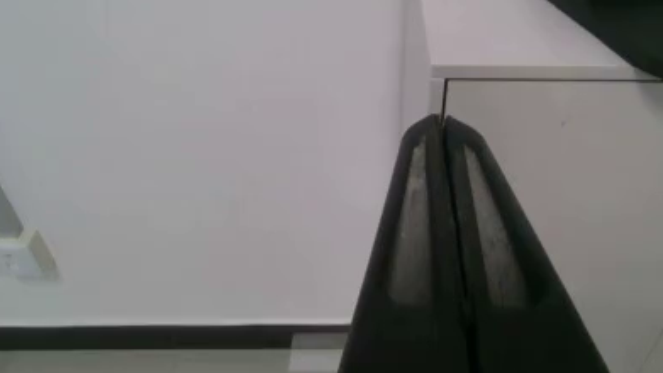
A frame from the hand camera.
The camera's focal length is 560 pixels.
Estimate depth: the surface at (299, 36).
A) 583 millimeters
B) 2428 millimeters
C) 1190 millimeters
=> A
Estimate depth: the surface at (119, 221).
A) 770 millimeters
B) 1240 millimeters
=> A
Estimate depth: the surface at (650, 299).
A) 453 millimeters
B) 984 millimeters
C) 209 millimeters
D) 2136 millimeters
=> A
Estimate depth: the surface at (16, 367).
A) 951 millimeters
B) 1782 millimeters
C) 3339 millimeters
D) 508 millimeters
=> A
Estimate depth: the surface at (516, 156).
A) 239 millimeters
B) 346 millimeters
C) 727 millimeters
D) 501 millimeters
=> B
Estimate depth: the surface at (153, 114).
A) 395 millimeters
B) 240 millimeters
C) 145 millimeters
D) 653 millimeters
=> D
